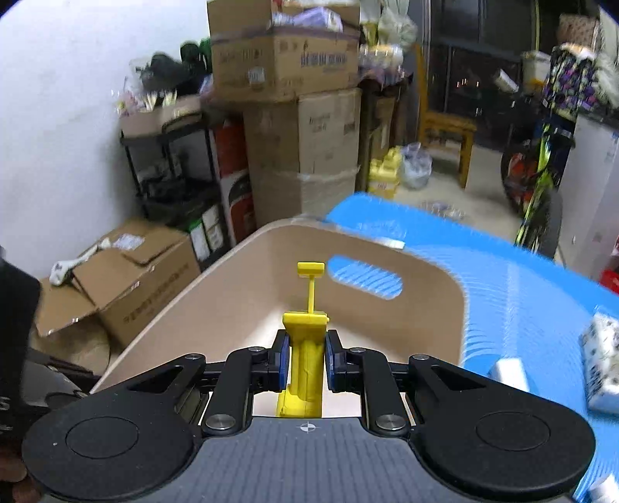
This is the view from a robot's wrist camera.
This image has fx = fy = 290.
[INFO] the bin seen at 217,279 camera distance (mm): 240
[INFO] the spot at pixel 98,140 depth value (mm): 771
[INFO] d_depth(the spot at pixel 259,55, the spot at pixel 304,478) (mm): 556
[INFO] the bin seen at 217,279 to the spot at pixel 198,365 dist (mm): 164
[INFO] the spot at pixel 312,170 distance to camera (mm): 920
